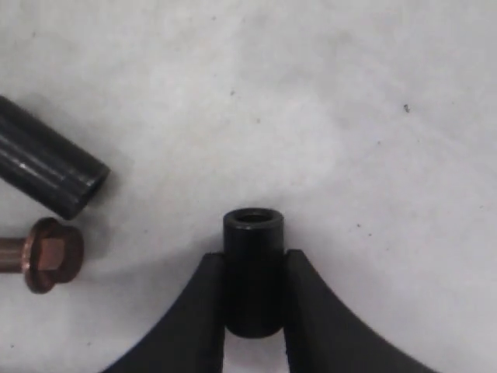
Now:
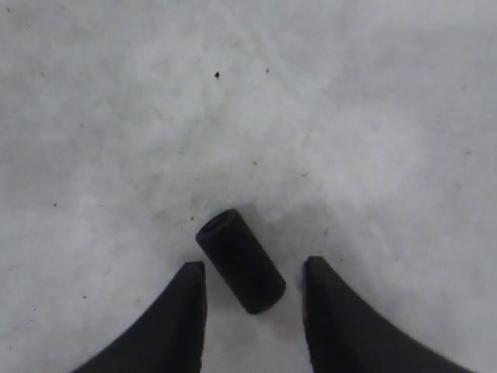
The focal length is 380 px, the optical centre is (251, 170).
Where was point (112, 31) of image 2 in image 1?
out of view
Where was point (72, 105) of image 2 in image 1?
out of view
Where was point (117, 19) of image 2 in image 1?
out of view
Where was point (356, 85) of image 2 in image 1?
out of view
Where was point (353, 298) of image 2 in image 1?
on the gripper
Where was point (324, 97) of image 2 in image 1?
out of view
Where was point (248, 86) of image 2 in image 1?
out of view
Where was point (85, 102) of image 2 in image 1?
out of view
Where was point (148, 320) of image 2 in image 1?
on the gripper
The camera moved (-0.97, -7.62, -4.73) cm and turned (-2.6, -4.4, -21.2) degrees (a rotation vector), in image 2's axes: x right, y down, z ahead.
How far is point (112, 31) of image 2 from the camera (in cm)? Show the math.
In image 1: out of view, so can't triangulate
Estimated depth ≈ 13.3 cm
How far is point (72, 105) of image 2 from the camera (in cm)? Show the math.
In image 1: out of view, so can't triangulate
Estimated depth ≈ 13.8 cm
